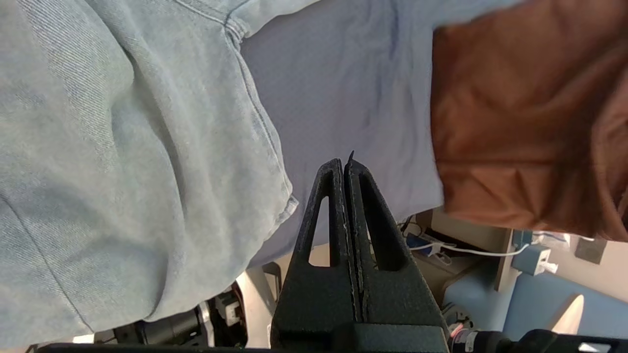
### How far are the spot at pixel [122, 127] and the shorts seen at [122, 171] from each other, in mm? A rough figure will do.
The distance from the spot at pixel [122, 127] to the shorts seen at [122, 171] is 32 millimeters.

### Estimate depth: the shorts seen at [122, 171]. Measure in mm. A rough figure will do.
From the lens, the shorts seen at [122, 171] is about 220 millimeters away.

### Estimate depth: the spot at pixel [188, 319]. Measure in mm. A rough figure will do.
The spot at pixel [188, 319] is at a depth of 726 millimeters.

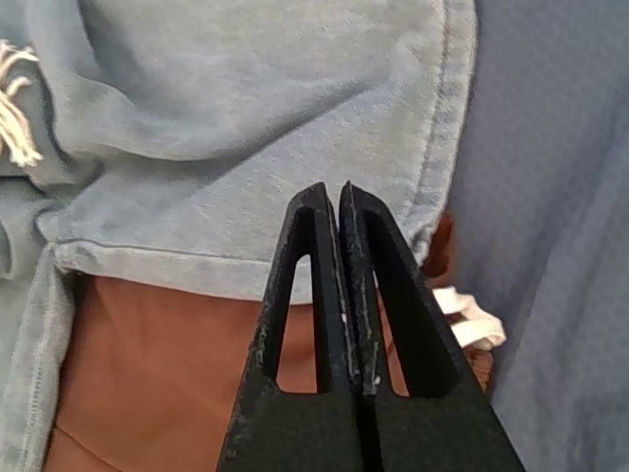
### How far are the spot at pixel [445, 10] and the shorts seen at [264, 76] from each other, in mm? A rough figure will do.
The distance from the spot at pixel [445, 10] to the shorts seen at [264, 76] is 100 millimeters.

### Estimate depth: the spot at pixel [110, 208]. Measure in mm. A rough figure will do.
From the lens, the spot at pixel [110, 208] is about 348 millimeters away.

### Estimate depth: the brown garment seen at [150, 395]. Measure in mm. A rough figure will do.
The brown garment seen at [150, 395] is at a depth of 346 millimeters.

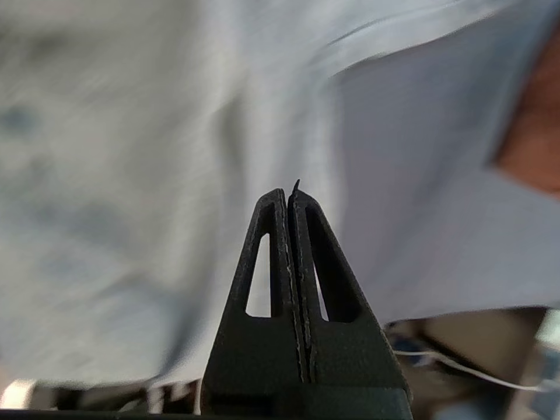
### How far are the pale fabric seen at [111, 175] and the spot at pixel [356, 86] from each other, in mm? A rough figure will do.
The distance from the pale fabric seen at [111, 175] to the spot at pixel [356, 86] is 209 millimeters.

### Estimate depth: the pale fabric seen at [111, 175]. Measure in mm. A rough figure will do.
From the lens, the pale fabric seen at [111, 175] is about 210 millimeters away.

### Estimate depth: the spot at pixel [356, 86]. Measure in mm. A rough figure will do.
The spot at pixel [356, 86] is at a depth of 319 millimeters.

